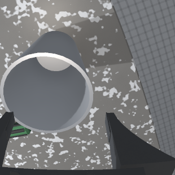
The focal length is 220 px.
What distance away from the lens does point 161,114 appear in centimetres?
134.8

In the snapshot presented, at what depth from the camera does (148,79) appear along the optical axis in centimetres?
122.0

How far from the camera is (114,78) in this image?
11.56 inches

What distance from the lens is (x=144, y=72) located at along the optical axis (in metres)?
1.20

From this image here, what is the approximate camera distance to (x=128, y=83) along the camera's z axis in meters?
0.30

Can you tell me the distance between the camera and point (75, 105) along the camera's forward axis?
212 millimetres

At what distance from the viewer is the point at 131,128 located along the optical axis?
33.9cm
